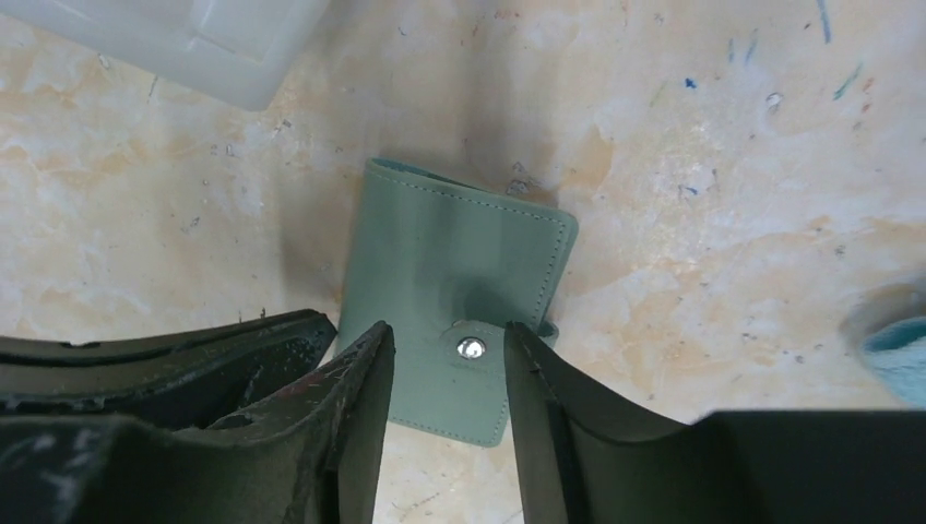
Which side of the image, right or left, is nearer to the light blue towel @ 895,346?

Right.

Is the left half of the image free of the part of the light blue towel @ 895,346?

Yes.

